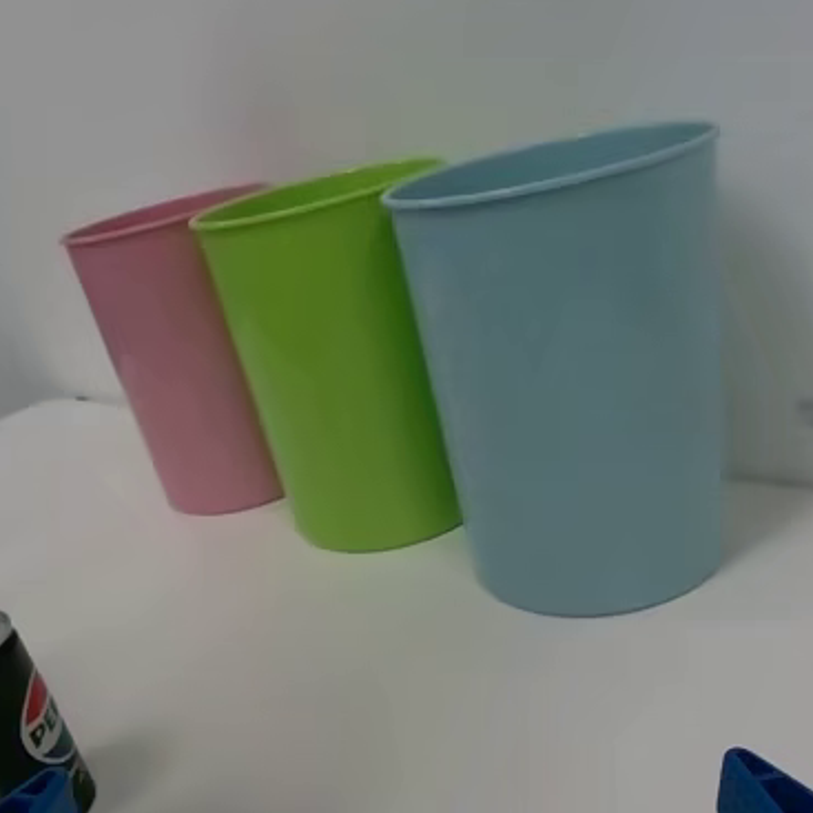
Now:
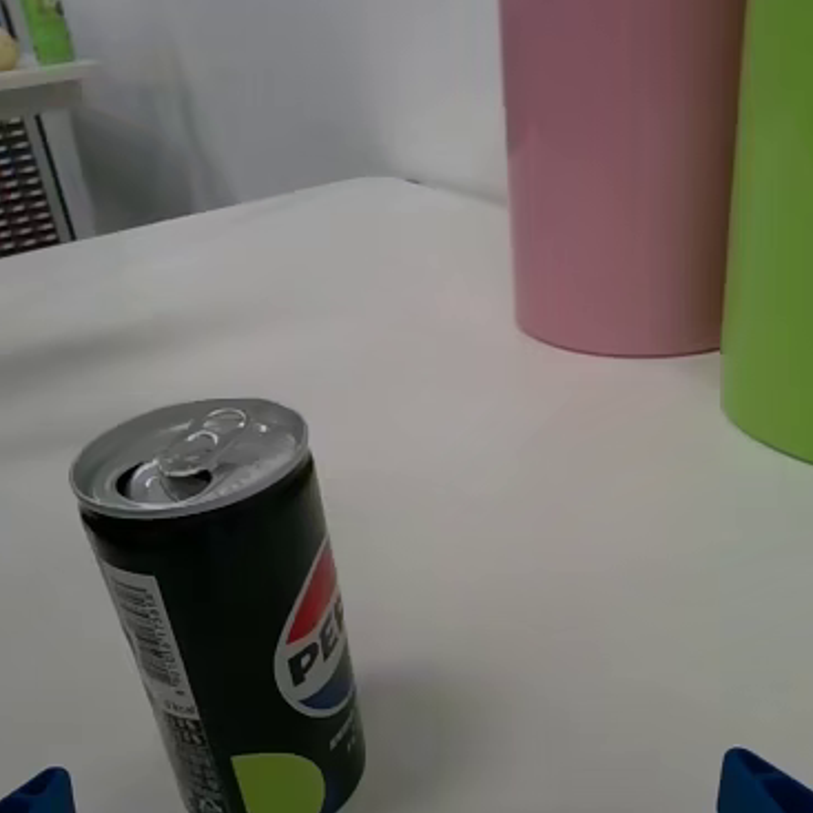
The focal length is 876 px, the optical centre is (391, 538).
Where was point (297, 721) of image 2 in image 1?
[44, 767]
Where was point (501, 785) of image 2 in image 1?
[172, 776]
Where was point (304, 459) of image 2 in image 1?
[10, 632]
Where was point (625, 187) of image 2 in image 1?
[201, 409]
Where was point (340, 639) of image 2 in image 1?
[58, 721]
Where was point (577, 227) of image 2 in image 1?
[181, 438]
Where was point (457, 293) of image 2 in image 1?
[125, 488]
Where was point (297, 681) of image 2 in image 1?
[37, 744]
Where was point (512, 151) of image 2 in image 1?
[128, 396]
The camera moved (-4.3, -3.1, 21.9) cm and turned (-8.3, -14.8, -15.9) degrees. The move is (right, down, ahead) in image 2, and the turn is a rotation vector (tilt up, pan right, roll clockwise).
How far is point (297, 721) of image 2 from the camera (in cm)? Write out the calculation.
Match in image 1: (44, 767)
Lens distortion: small
With the camera's turn undone = (44, 767) rotated by (8.3, 14.8, 15.9) degrees = (261, 561)
Disparity in y = 561 - 721 = -160 px
Pixels from centre = 561 - 538 = 23 px
Depth = (focal length * move down - pixels from centre * move ahead) / disparity = (876 * (-3.1) - 23 * 21.9) / (-160) = (-2715.6 - 503.7) / (-160) = -3219.3 / (-160) = 20.1 cm
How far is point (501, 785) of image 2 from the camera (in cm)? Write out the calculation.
Match in image 1: (172, 776)
Lens distortion: small
With the camera's turn undone = (172, 776) rotated by (8.3, 14.8, 15.9) degrees = (367, 605)
Disparity in y = 605 - 785 = -180 px
Pixels from centre = 605 - 538 = 67 px
Depth = (focal length * move down - pixels from centre * move ahead) / disparity = (876 * (-3.1) - 67 * 21.9) / (-180) = (-2715.6 - 1467.3) / (-180) = -4182.9 / (-180) = 23.2 cm
